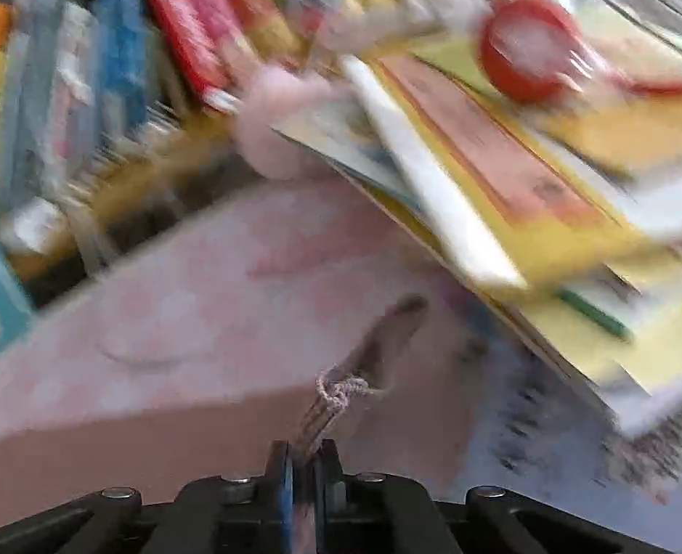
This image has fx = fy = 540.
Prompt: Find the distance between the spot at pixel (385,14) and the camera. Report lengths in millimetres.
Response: It's 421 mm away.

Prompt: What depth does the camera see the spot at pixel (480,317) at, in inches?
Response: It's 8.5 in away.

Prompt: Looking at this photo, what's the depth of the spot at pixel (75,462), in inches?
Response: Somewhere near 9.6 in.

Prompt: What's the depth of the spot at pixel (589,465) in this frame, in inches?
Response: Depth: 5.7 in.

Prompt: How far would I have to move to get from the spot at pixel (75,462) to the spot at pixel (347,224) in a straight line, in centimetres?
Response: The distance is about 20.0 cm.

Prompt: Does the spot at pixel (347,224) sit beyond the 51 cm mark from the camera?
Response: no

